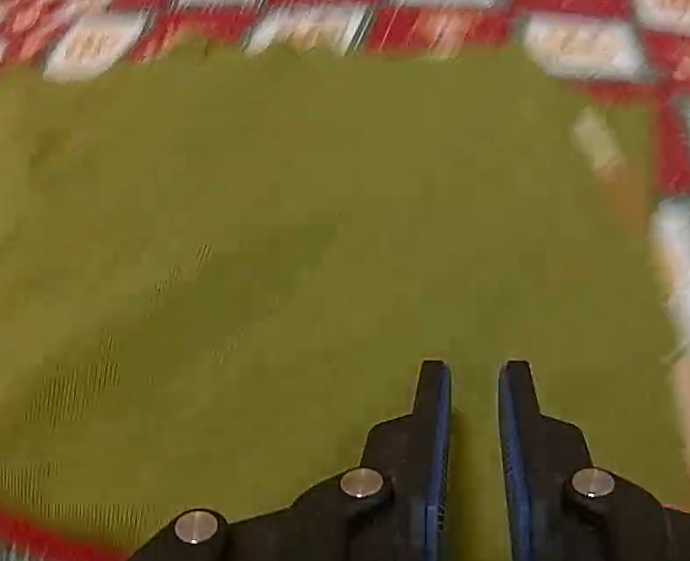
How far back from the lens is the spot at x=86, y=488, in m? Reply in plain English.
The spot at x=86, y=488 lies at roughly 0.150 m from the camera.
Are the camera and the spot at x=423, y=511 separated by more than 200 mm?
no
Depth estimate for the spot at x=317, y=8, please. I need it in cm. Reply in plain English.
The camera is separated from the spot at x=317, y=8 by 36.5 cm.
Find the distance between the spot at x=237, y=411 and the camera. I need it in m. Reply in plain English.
From the viewpoint of this photo, the spot at x=237, y=411 is 0.159 m away.
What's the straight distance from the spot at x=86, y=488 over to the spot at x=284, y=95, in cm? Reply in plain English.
The estimated distance from the spot at x=284, y=95 to the spot at x=86, y=488 is 21.7 cm.
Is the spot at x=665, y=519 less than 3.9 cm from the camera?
no
